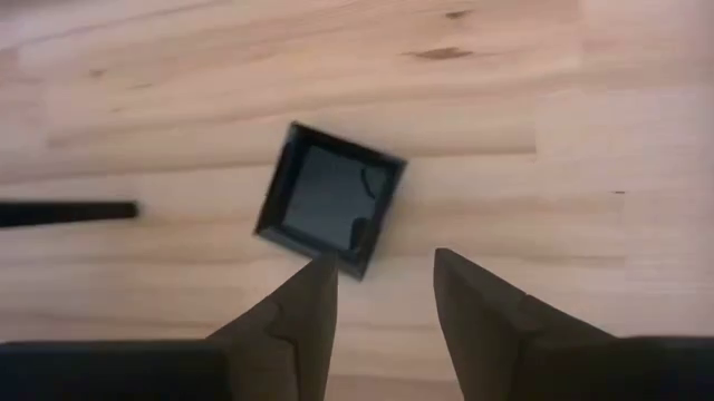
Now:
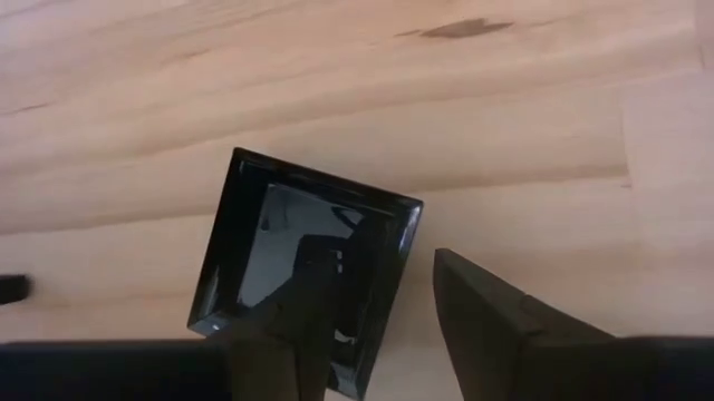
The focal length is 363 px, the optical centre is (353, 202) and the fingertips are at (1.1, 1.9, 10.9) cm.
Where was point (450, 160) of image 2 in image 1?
[427, 138]
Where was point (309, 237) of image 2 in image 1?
[336, 181]
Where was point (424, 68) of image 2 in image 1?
[417, 77]
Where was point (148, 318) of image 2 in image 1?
[225, 233]
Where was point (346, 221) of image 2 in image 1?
[360, 172]
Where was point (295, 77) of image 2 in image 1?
[333, 77]
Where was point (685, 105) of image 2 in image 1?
[571, 112]
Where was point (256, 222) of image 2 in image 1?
[298, 171]
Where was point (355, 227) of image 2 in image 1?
[365, 176]
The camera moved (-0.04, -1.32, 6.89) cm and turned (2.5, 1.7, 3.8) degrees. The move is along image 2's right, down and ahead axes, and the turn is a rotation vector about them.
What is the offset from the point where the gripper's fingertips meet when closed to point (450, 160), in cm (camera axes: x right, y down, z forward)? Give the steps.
In image 1: (427, 138)
Lens distortion: small
With the camera's turn undone = (427, 138) rotated by (-2.5, -1.7, -3.8) degrees = (412, 150)
Shift in x = 412 − 450 = -38 px
Pixels from centre = 412 − 353 = 59 px
Depth = (focal length × move right − pixels from centre × move ahead) ÷ shift = (363 × (-0.04) − 59 × 6.89) ÷ (-38) = (-14.52 − 406.51) ÷ (-38) = -421.03 ÷ (-38) = 11.1 cm
Right of the camera = (x − centre x) × depth ÷ focal length = (450 − 353) × 11.1 ÷ 363 = 3.0 cm
Down from the camera = (y − centre y) × depth ÷ focal length = (160 − 202) × 11.1 ÷ 363 = -1.3 cm
From the fingertips = (right, down, depth) − fingertips = (3.0, -1.3, 11.1) − (1.1, 1.9, 10.9) = (1.9, -3.2, 0.2) cm
Would closing now pinch that exact spot? no
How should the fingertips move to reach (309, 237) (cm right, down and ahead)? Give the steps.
In image 1: (336, 181)
Lens distortion: small
With the camera's turn undone = (336, 181) rotated by (-2.5, -1.7, -3.8) degrees = (324, 198)
Shift in y = 198 − 237 = -39 px
Pixels from centre = 198 − 202 = -4 px
Depth = (focal length × move down − pixels from centre × move ahead) ÷ shift = (363 × (-1.32) − (-4) × 6.89) ÷ (-39) = (-479.16 − (-27.56)) ÷ (-39) = -451.6 ÷ (-39) = 11.6 cm
Right of the camera = (x − centre x) × depth ÷ focal length = (309 − 353) × 11.6 ÷ 363 = -1.4 cm
Down from the camera = (y − centre y) × depth ÷ focal length = (237 − 202) × 11.6 ÷ 363 = 1.1 cm
From the fingertips = (right, down, depth) − fingertips = (-1.4, 1.1, 11.6) − (1.1, 1.9, 10.9) = (-2.5, -0.8, 0.7) cm
Would closing now pinch that exact spot? maybe
